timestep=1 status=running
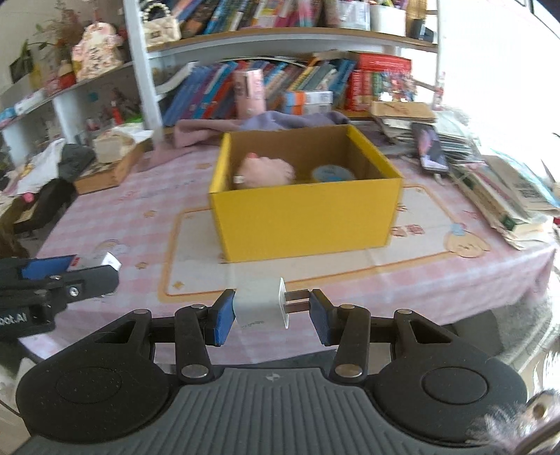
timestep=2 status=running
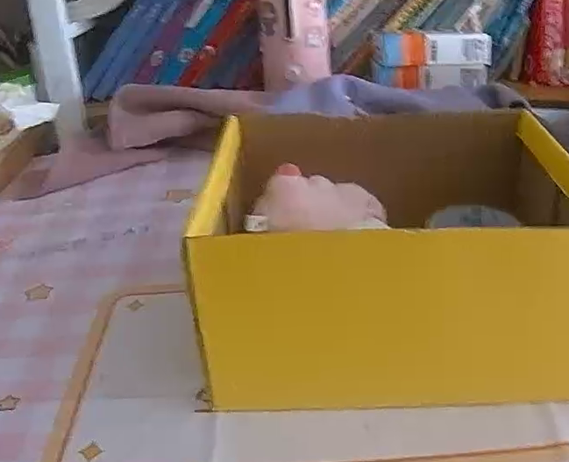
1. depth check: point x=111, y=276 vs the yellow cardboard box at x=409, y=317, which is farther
My answer is point x=111, y=276.
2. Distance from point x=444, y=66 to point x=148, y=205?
I get 0.418m.
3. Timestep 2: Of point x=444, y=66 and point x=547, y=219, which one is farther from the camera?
Point x=444, y=66 is more distant.
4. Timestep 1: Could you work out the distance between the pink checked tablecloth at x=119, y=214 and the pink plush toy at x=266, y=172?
It comes to 0.324m.
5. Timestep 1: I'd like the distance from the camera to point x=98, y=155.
Roughly 0.572m.
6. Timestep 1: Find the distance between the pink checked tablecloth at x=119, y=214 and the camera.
Somewhere near 0.489m.
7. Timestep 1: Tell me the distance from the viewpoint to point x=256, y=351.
Around 0.379m.
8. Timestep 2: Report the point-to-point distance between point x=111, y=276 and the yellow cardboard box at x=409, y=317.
Straight line: 0.286m.
